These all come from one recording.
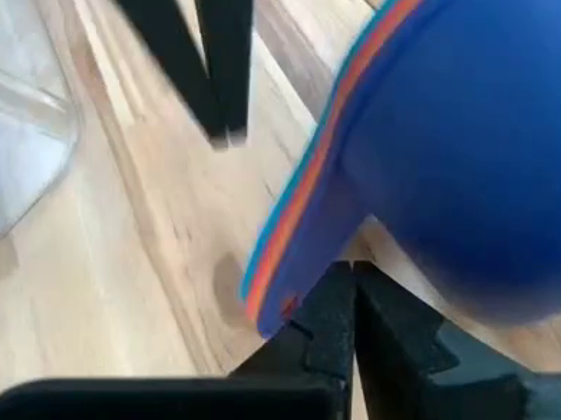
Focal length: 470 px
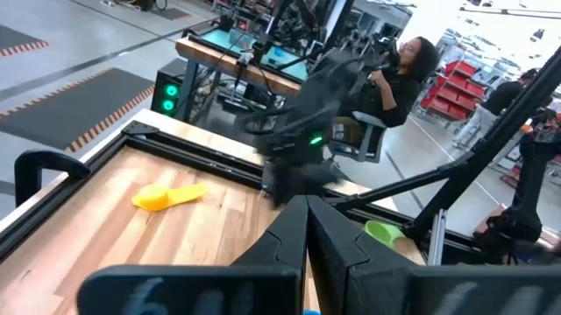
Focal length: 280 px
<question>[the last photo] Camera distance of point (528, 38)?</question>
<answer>approx. 478.6 centimeters</answer>
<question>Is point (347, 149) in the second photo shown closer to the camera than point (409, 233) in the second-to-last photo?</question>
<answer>no</answer>
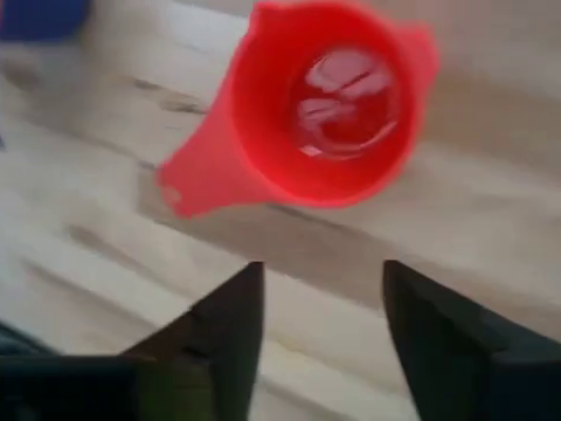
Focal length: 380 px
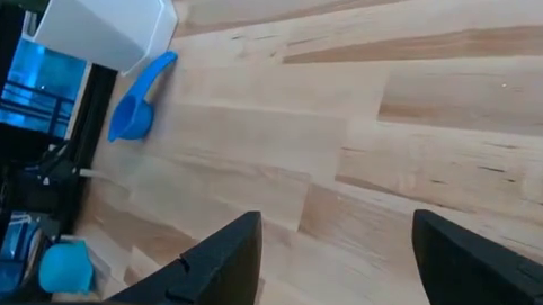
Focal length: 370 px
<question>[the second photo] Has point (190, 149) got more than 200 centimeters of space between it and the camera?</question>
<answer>no</answer>
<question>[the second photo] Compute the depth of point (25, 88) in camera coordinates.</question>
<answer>approx. 205.5 centimeters</answer>
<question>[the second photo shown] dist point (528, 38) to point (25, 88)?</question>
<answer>approx. 683.8 centimeters</answer>
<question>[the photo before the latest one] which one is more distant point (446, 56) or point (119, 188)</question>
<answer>point (119, 188)</answer>
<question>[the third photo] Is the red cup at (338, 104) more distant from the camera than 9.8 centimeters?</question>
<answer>yes</answer>
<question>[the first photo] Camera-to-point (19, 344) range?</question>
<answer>approx. 25.2 centimeters</answer>
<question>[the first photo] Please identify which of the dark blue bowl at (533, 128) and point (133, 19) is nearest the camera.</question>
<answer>the dark blue bowl at (533, 128)</answer>
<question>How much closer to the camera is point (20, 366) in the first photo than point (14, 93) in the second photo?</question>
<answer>171.4 centimeters</answer>
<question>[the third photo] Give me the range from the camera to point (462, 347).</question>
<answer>approx. 6.5 centimeters</answer>
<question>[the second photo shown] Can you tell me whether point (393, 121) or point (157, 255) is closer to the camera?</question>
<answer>point (157, 255)</answer>
